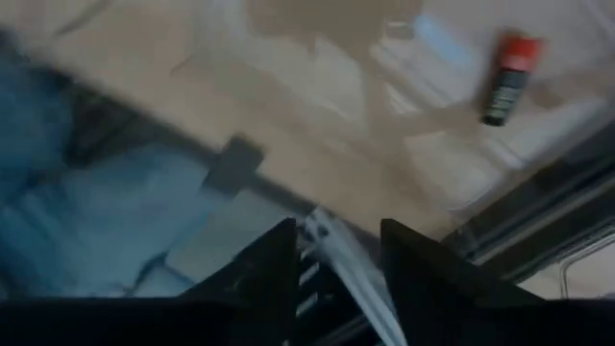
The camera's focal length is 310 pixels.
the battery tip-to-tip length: 50 mm
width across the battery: 16 mm
